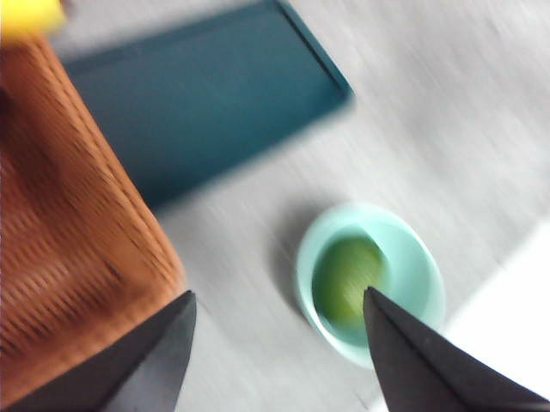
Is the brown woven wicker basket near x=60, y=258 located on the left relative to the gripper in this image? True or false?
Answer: true
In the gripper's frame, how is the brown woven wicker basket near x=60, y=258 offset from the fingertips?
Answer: 15.8 centimetres left / 6.2 centimetres down / 14.4 centimetres forward
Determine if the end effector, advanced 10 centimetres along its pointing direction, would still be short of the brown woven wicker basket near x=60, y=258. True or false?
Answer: true
